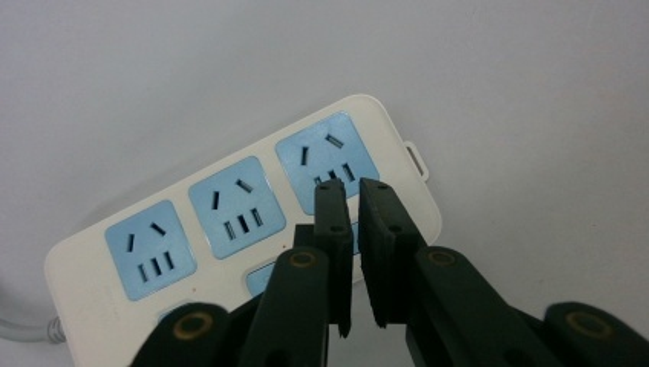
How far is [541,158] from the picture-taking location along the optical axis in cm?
15.8

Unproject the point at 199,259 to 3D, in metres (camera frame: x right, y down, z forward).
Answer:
(-0.052, 0.032, 0.139)

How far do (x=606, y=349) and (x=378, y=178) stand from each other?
92 millimetres

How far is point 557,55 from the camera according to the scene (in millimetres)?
164

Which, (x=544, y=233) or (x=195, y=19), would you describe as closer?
(x=544, y=233)

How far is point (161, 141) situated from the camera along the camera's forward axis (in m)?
0.179

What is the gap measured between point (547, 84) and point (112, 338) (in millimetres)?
232

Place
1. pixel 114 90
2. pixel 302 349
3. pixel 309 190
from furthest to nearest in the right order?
pixel 114 90, pixel 309 190, pixel 302 349

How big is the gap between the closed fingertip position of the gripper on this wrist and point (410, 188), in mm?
33

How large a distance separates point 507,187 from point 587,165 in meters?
0.038

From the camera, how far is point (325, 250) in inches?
2.98

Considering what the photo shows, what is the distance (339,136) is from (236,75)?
3.07 inches

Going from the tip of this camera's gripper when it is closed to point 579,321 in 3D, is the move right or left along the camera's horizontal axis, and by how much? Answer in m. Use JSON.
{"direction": "right", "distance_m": 0.033}

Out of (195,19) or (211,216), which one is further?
(195,19)

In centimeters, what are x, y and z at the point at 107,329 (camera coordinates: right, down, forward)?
(-9.2, 6.2, 14.0)

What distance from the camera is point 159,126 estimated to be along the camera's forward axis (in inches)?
7.12

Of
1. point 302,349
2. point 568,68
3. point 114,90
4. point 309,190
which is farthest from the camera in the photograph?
point 114,90

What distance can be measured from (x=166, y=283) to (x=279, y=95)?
105 mm

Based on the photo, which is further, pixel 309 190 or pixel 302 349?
pixel 309 190

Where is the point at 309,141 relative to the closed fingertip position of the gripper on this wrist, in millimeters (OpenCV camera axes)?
(-16, -25, 27)

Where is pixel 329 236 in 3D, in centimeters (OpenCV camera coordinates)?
(0.1, 1.2, 7.6)

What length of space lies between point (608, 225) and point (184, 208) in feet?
0.628

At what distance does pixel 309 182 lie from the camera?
13.8 centimetres

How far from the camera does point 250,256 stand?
13.7cm

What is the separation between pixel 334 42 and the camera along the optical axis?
177 millimetres

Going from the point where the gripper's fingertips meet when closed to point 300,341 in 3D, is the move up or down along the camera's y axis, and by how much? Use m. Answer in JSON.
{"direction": "down", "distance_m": 0.016}

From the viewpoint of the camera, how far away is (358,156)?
0.138 metres
